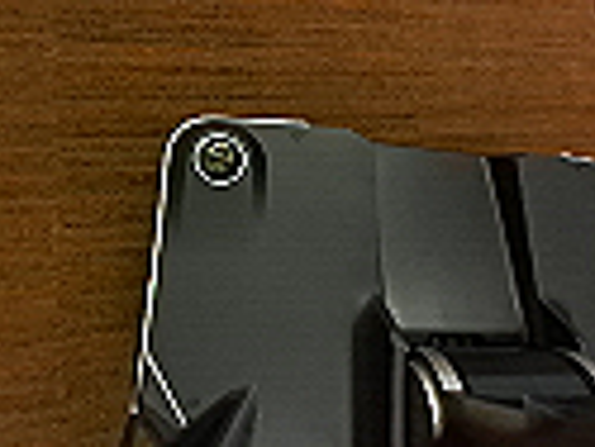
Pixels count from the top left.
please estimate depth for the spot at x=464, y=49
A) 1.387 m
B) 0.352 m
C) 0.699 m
C) 0.699 m

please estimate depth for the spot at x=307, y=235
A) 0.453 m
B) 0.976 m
A) 0.453 m

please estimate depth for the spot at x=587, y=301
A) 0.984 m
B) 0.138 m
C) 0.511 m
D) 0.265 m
C) 0.511 m

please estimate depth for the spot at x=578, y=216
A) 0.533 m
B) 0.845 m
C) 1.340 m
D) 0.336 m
A) 0.533 m

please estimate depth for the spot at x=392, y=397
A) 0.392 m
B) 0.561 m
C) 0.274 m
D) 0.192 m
A) 0.392 m

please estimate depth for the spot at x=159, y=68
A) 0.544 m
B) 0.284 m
A) 0.544 m

